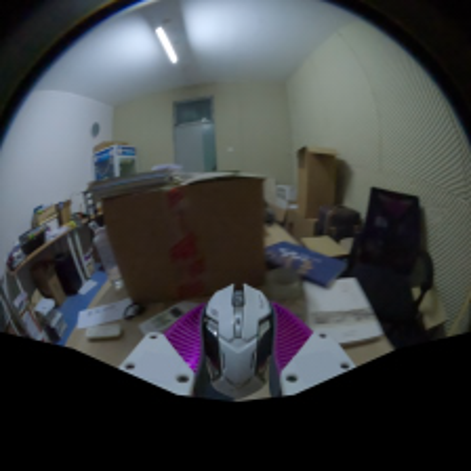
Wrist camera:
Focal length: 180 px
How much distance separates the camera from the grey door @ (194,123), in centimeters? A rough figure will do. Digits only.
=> 323
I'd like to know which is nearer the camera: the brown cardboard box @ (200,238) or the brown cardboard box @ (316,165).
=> brown cardboard box @ (200,238)
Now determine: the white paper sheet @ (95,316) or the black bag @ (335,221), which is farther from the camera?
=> black bag
